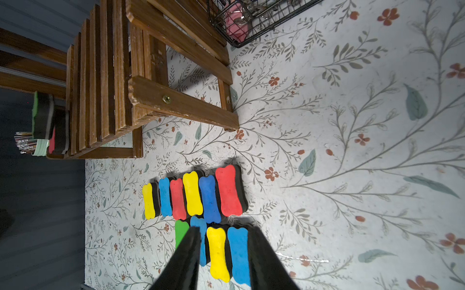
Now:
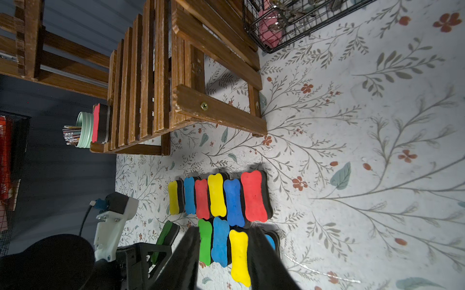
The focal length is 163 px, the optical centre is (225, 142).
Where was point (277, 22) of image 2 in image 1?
[242, 16]
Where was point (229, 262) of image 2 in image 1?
[208, 261]
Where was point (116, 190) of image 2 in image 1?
[86, 200]
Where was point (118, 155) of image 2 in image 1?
[86, 162]
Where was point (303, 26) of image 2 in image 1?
[268, 20]
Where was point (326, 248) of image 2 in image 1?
[298, 233]
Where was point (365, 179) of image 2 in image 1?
[328, 164]
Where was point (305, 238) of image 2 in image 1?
[278, 226]
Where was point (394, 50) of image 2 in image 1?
[347, 43]
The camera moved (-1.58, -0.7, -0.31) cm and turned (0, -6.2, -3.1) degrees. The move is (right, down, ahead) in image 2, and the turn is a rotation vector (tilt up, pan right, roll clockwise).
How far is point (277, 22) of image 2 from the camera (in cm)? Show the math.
Match in image 1: (242, 16)
Lens distortion: small, but non-square pixels can throw off triangulation
Depth ≈ 23.7 cm
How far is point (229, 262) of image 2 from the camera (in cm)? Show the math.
Match in image 1: (208, 261)
Lens distortion: small, but non-square pixels can throw off triangulation
Depth ≈ 27.1 cm
